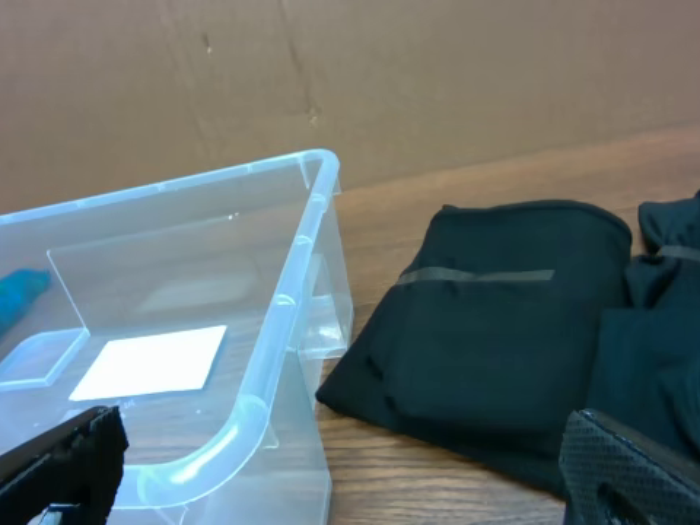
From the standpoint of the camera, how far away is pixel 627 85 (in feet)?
1.80

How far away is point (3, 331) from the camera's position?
0.46 m

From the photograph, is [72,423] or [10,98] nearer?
[72,423]

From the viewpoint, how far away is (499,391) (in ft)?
0.85

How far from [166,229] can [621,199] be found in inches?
16.69

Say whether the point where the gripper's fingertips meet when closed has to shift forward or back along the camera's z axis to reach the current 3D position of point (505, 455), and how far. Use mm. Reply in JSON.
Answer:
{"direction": "forward", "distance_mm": 161}

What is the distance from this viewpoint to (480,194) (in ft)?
1.74

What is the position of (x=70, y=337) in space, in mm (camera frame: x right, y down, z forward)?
(-283, 76, 472)

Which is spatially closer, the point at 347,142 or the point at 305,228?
the point at 305,228

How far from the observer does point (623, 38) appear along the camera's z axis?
1.721 feet

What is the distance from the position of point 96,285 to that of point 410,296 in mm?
297

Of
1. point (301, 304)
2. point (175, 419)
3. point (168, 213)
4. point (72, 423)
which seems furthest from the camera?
point (168, 213)

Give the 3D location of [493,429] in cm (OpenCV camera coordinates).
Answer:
(7.6, 8.8, 25.1)

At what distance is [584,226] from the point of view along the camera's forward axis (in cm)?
35.0

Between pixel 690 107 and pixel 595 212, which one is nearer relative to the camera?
pixel 595 212

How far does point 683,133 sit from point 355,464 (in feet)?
1.73

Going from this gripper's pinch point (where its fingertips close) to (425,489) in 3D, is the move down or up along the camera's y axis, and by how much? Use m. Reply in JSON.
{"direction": "down", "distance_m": 0.091}

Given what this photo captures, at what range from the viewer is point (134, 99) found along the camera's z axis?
593mm

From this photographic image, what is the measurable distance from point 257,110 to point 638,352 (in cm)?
49.4

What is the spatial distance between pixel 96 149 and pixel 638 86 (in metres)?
0.68

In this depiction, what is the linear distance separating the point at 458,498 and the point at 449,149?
446 millimetres

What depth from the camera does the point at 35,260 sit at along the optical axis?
43.1 cm

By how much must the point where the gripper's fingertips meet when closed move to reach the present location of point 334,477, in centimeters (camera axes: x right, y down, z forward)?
(-0.8, 9.3, 18.6)

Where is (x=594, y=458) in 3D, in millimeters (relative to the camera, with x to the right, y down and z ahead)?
(43, 35, 84)

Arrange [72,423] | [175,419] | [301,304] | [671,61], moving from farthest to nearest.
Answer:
1. [671,61]
2. [175,419]
3. [301,304]
4. [72,423]

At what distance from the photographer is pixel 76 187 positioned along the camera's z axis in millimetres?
662

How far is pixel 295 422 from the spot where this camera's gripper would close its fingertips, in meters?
0.14
